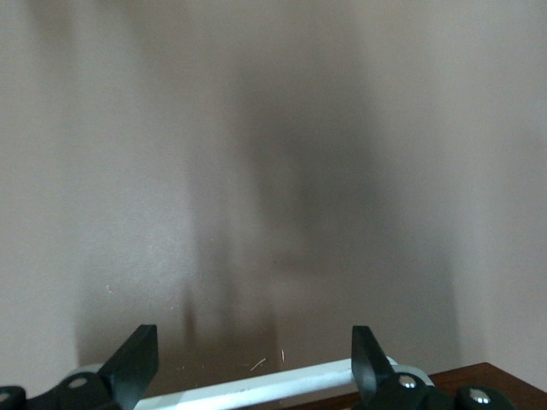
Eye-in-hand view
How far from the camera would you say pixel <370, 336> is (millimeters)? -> Approximately 135 mm.
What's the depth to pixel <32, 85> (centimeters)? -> Depth: 28.0 cm.
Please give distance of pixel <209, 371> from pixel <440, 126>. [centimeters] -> About 33.0 cm apart.
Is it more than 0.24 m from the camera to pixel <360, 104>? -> Yes
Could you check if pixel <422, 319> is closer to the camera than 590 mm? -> Yes
